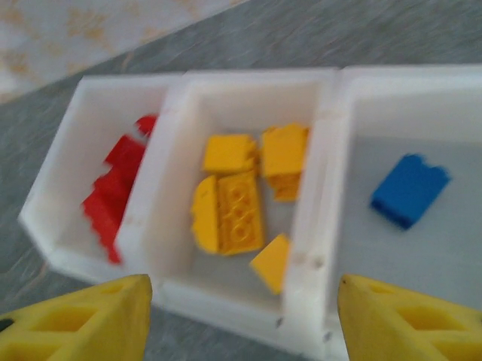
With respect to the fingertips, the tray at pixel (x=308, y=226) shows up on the right side of the frame.
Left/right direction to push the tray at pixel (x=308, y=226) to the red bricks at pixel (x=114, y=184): left.
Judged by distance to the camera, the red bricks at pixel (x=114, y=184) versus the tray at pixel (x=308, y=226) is farther.
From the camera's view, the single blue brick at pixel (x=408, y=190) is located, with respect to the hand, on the right.
